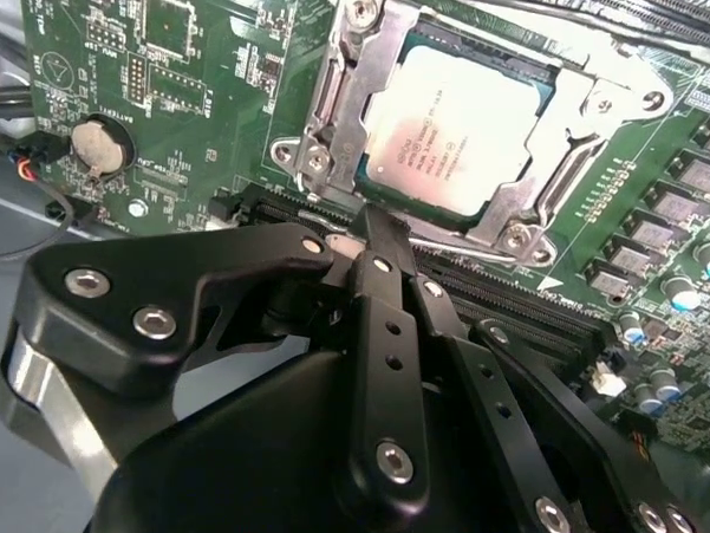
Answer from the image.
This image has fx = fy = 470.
camera to the metal-framed socket at (324, 118) longer than camera to the round coin battery at (99, 143)? no
Give me the depth of the cpu at (455, 135). [cm] Roughly is fine. about 14 cm
quick q: the spot at (702, 428) under 25 cm from the cam? yes
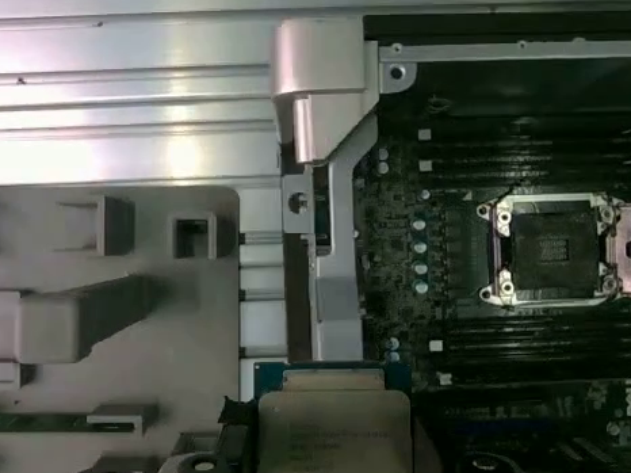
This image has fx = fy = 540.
Give me the depth of the square socket at (554, 250). [cm] Roughly is fine. about 36 cm
quick q: the spot at (494, 0) under 51 cm from the cam? yes
